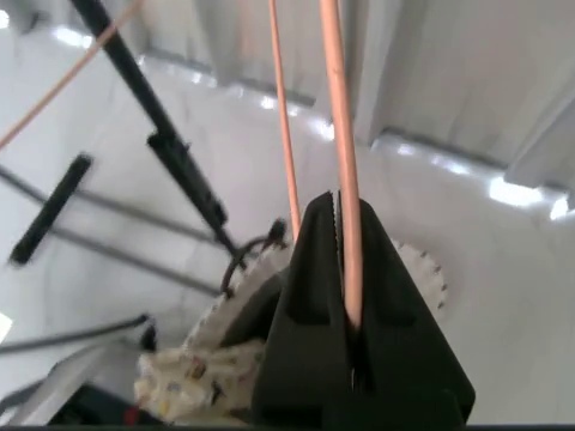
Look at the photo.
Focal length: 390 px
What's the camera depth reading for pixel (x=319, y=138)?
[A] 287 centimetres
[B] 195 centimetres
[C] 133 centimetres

[C] 133 centimetres

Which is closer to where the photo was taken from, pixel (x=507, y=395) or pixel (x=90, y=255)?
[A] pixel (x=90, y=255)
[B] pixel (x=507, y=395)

[B] pixel (x=507, y=395)

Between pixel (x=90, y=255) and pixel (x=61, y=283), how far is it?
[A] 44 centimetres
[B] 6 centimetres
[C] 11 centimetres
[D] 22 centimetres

[C] 11 centimetres

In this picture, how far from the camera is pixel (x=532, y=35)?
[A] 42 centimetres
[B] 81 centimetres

[B] 81 centimetres

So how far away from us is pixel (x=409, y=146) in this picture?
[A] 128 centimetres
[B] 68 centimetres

[A] 128 centimetres

